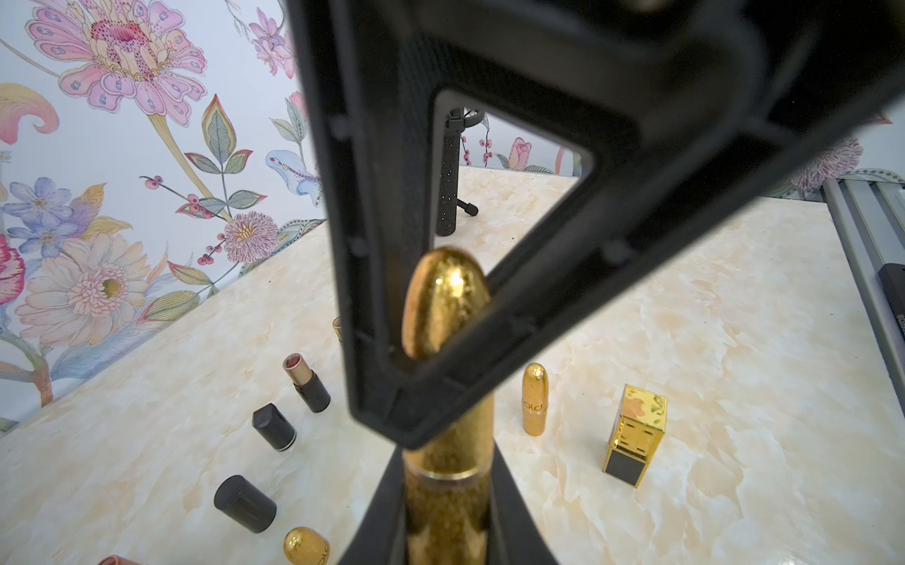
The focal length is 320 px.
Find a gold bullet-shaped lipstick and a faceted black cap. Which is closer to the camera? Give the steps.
Gold bullet-shaped lipstick: at (535, 385), depth ≈ 22.1 cm
Faceted black cap: at (271, 424), depth ≈ 26.4 cm
Depths: 22.1 < 26.4
Closer: gold bullet-shaped lipstick
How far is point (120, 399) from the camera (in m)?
0.353
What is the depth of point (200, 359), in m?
0.381
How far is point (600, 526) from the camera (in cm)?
21.0
